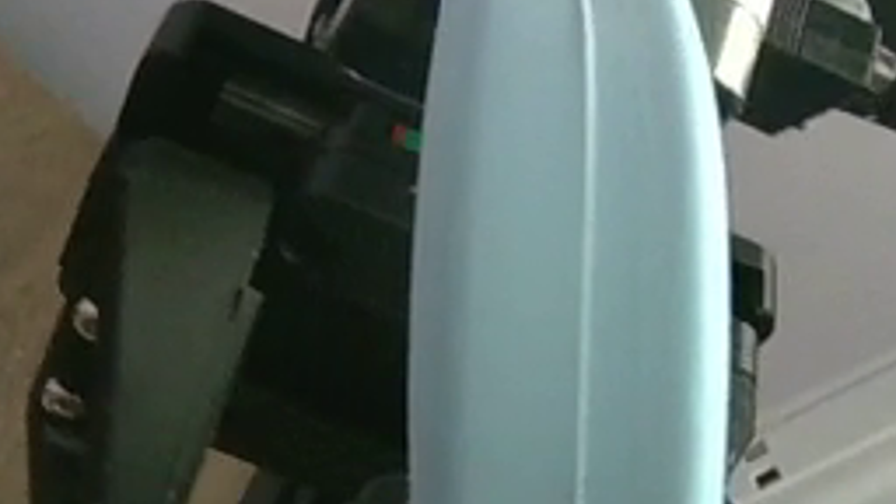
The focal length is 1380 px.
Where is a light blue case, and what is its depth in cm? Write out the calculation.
Location: (568, 320)
Opposite edges: (411, 344), (729, 344)
Size in pixels = 729 - 411 = 318 px
Physical size ≈ 1.5 cm
Depth = focal length * physical size / size in pixels = 1380 * 1.5 / 318 = 6.5 cm
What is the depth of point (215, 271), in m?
0.172
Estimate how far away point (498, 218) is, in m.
0.065
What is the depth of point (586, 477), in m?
0.063
